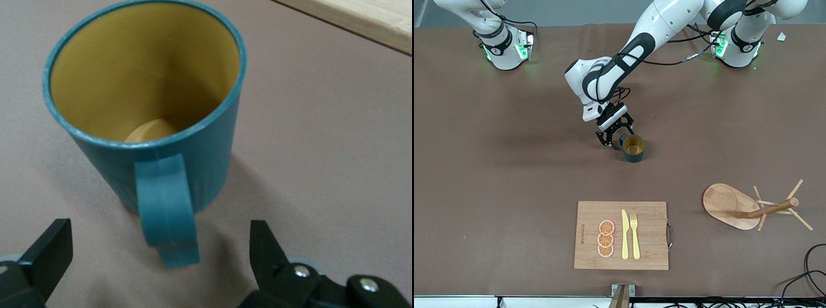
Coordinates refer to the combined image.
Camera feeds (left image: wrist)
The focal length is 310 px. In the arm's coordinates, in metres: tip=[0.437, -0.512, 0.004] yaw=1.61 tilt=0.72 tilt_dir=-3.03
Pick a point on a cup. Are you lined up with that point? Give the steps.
Cup: at (146, 87)
Spot straight below the gripper: (160, 237)
Offset right in the image ≈ -0.006 m
Offset up in the image ≈ 0.081 m
Image right, in the arm's axes = (cos(yaw), sin(yaw)) = (cos(1.61), sin(1.61)) = (-0.039, 0.999)
Image up, in the arm's axes = (-sin(yaw), cos(yaw)) = (-0.999, -0.039)
Move = offset right × image right + offset up × image up = -0.006 × (-0.039, 0.999) + 0.081 × (-0.999, -0.039) = (-0.081, -0.009) m
Target = tip + move = (0.437, -0.512) + (-0.081, -0.009) = (0.356, -0.521) m
Distance to move = √((-0.081)² + (-0.009)²) = 0.081 m
Lined up (within 0.02 m)? 0.081 ≥ 0.02, so no
